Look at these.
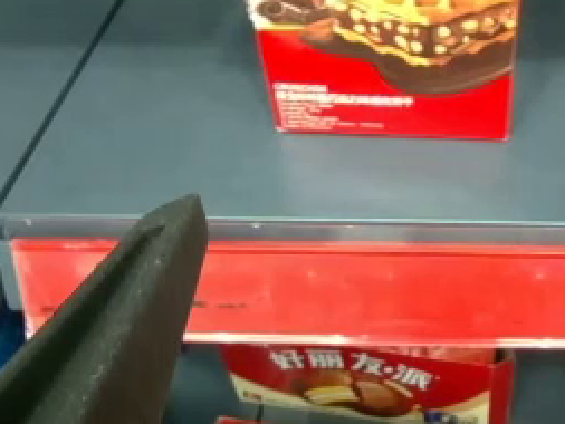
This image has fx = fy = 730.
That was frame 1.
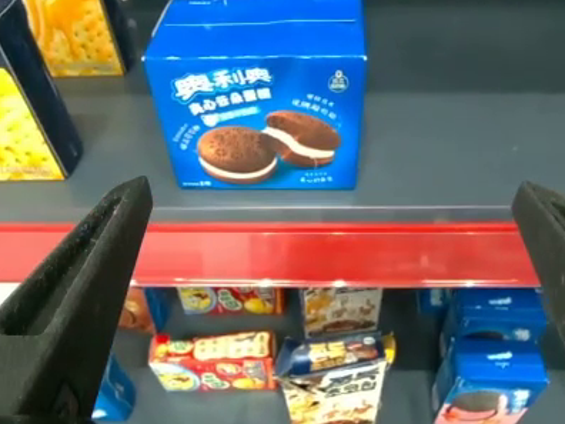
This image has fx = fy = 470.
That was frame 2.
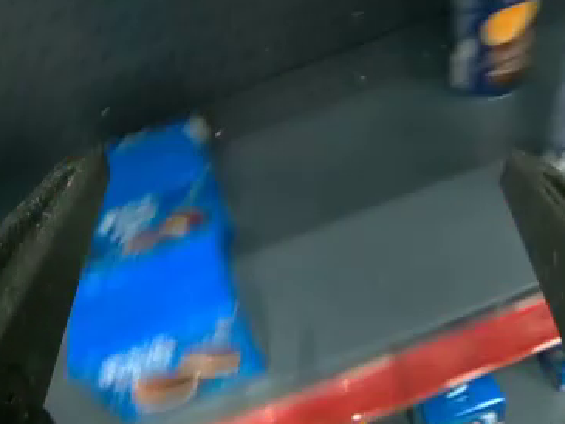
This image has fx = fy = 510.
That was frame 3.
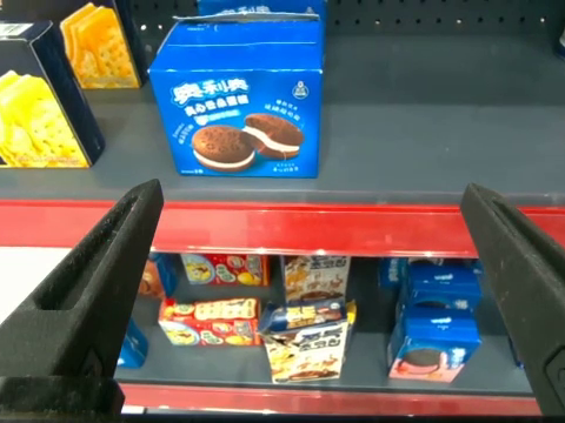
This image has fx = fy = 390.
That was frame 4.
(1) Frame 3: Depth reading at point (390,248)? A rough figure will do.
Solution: The range from the camera to point (390,248) is 41 centimeters.
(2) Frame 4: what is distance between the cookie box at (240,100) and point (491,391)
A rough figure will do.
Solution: From the cookie box at (240,100) to point (491,391) it is 57 centimeters.
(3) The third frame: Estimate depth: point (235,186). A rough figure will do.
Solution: Point (235,186) sits 48 centimeters from the camera.
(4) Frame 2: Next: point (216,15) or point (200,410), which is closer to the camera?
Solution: From the camera's viewpoint, the closer of point (216,15) and point (200,410) is point (216,15).
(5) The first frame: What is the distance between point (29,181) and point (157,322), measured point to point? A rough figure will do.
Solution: Point (29,181) and point (157,322) are 25 centimeters apart.
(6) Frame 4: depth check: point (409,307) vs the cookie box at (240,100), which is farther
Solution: Between point (409,307) and the cookie box at (240,100), the object deeper in the scene is point (409,307).
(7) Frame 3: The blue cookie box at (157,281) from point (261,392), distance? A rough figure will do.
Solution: The segment joining the blue cookie box at (157,281) and point (261,392) has a length of 11 centimeters.
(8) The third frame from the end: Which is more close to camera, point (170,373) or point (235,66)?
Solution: Between point (235,66) and point (170,373), the nearer to the camera turns out to be point (235,66).
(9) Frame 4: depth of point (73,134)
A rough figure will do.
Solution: The camera's distance to point (73,134) comes out to 27 centimeters.
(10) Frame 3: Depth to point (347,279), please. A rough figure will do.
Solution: Along the camera's viewing axis, point (347,279) is 39 centimeters out.
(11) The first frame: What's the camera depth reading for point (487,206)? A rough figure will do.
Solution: From the lens, point (487,206) is about 29 centimeters away.
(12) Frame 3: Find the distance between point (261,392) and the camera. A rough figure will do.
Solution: The distance from the camera to point (261,392) is 35 centimeters.
